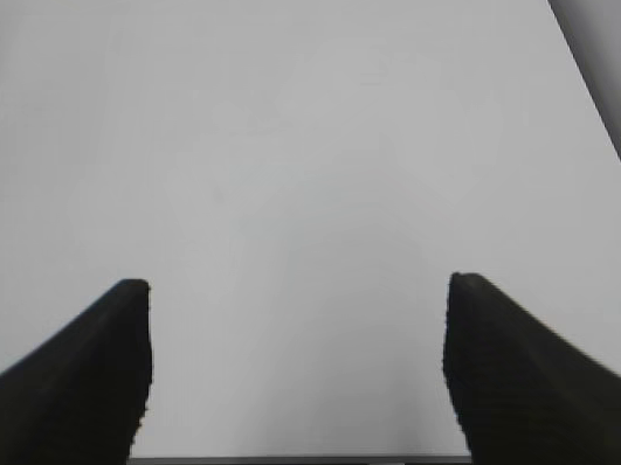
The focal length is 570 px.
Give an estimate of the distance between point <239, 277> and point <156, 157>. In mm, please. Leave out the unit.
134

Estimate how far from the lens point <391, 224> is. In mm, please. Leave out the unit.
426

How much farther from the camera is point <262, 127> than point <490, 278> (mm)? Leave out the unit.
77

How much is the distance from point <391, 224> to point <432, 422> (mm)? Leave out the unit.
141

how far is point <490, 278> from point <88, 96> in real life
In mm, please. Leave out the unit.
367

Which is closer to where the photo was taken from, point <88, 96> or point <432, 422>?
point <432, 422>

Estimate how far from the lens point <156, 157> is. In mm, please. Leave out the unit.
461

